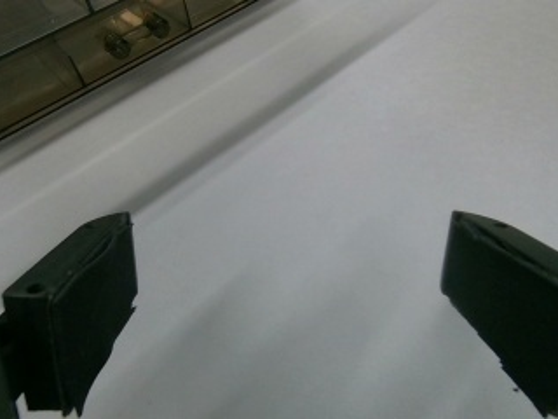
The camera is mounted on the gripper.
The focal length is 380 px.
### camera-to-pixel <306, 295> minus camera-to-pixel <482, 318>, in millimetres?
The additional distance from the camera to pixel <306, 295>, beyond pixel <482, 318>, is 50 millimetres.

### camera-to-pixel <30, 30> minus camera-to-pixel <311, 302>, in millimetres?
The additional distance from the camera to pixel <30, 30>, beyond pixel <311, 302>, is 32 millimetres.

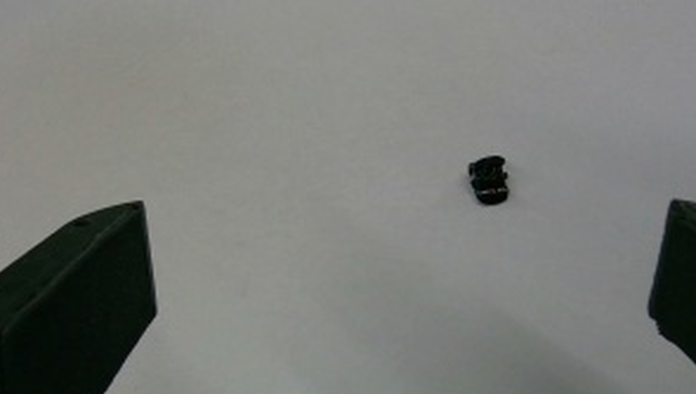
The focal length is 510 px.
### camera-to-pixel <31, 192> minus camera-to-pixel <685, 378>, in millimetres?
The additional distance from the camera to pixel <31, 192>, beyond pixel <685, 378>, is 89 millimetres.

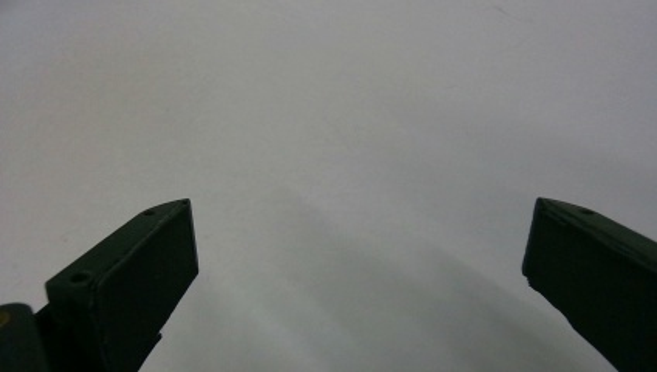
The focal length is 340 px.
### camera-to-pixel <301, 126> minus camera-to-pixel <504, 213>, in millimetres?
The additional distance from the camera to pixel <301, 126>, beyond pixel <504, 213>, is 39 millimetres.

